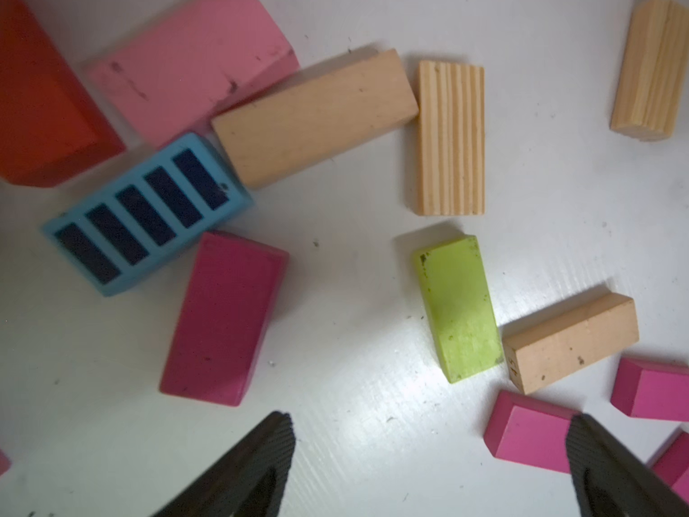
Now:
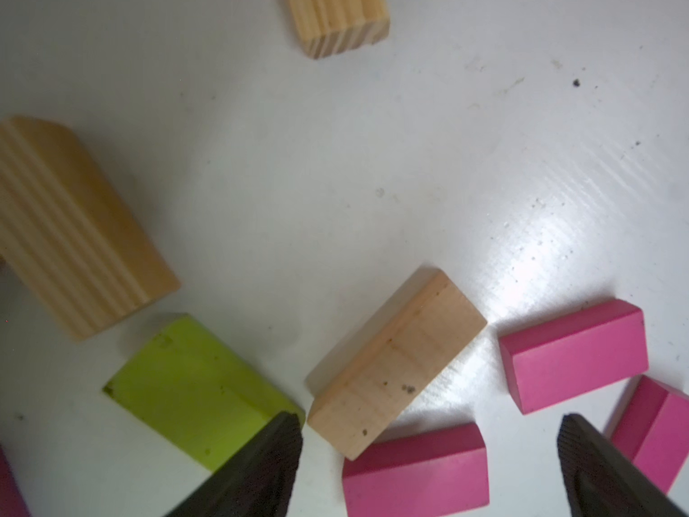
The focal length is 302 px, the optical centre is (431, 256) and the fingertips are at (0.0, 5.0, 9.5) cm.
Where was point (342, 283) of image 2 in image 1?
[559, 268]
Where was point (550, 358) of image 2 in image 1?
[660, 384]
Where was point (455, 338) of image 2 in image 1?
[619, 340]
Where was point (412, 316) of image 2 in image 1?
[605, 310]
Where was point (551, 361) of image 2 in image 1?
[659, 386]
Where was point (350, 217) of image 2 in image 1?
[582, 229]
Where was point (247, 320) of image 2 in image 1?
[497, 260]
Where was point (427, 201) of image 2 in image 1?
[623, 245]
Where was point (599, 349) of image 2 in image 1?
[685, 393]
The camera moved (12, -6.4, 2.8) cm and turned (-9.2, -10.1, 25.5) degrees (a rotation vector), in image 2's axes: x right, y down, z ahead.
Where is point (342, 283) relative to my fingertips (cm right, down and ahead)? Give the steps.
Match in image 1: (559, 268)
Lens distortion: small
Corrected for the turn = (559, 268) rotated by (9.2, 10.1, -25.5) degrees = (610, 143)
Shift in x = 610 - 342 = 268 px
Pixels from centre = 610 - 431 = 179 px
Depth = (focal length × move right - pixels from centre × move ahead) / shift = (302 × 12 - 179 × 2.8) / 268 = (3624 - 501.2) / 268 = 3122.8 / 268 = 11.7 cm
Right of the camera = (x - centre x) × depth / focal length = (342 - 431) × 11.7 / 302 = -3.4 cm
Down from the camera = (y - centre y) × depth / focal length = (283 - 256) × 11.7 / 302 = 1.0 cm
From the fingertips = (right, down, depth) - fingertips = (-3.4, 1.0, 11.7) - (0.0, 5.0, 9.5) = (-3.4, -4.0, 2.2) cm
Between the fingers? no
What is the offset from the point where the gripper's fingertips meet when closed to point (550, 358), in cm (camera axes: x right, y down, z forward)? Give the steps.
Match in image 1: (660, 384)
Lens distortion: small
Corrected for the turn = (660, 384) rotated by (9.2, 10.1, -25.5) degrees = (777, 212)
Shift in x = 777 - 550 = 227 px
Pixels from centre = 777 - 431 = 346 px
Depth = (focal length × move right - pixels from centre × move ahead) / shift = (302 × 12 - 346 × 2.8) / 227 = (3624 - 968.8) / 227 = 2655.2 / 227 = 11.7 cm
Right of the camera ≈ 4.6 cm
Down from the camera ≈ 3.7 cm
From the fingertips = (right, down, depth) - fingertips = (4.6, 3.7, 11.7) - (0.0, 5.0, 9.5) = (4.6, -1.3, 2.2) cm
Between the fingers? no
